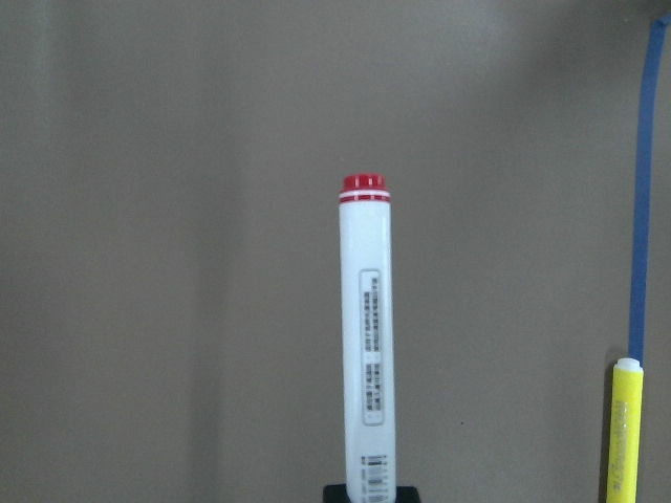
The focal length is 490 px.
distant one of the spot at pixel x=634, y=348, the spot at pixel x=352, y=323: the spot at pixel x=634, y=348
